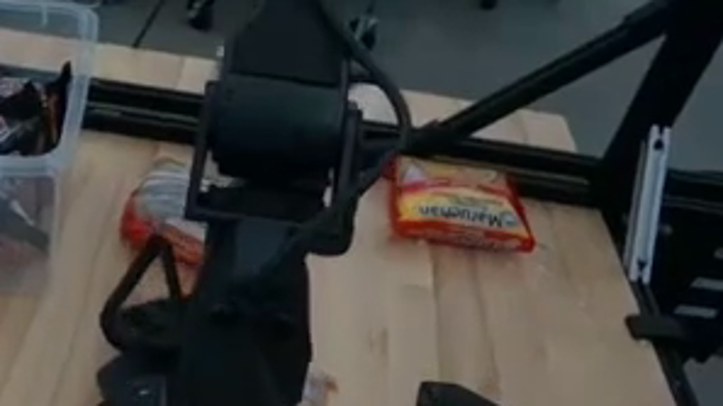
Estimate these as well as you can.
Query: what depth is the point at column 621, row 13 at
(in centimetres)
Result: It's roughly 377.6 centimeters from the lens.
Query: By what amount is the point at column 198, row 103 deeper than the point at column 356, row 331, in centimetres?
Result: Around 18.8 centimeters, I think.
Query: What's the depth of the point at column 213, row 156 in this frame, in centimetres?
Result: Depth: 38.3 centimeters.
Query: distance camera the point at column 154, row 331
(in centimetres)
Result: Roughly 47.3 centimeters.
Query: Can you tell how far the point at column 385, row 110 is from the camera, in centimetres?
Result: Its depth is about 95.5 centimeters.
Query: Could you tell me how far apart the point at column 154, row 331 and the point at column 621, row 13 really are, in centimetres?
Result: I get 364.0 centimeters.
